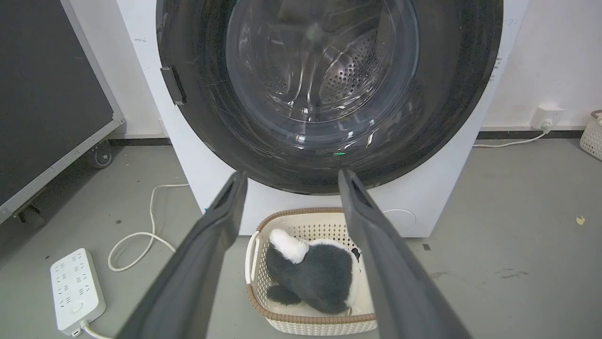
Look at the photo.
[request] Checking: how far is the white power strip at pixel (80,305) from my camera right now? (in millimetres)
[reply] 520 millimetres
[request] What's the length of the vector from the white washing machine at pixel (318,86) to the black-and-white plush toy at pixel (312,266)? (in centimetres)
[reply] 36.0 centimetres
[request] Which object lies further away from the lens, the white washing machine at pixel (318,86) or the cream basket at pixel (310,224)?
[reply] the cream basket
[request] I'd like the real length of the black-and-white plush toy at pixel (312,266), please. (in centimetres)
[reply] 20.4 centimetres
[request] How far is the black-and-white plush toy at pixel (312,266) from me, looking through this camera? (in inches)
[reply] 18.6 inches
